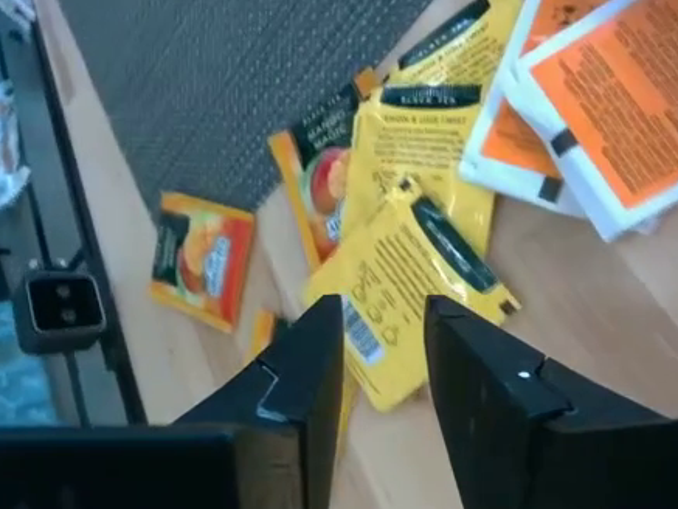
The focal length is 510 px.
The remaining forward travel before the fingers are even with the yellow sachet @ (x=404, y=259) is eighty-seven millimetres.
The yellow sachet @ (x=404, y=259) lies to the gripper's right.
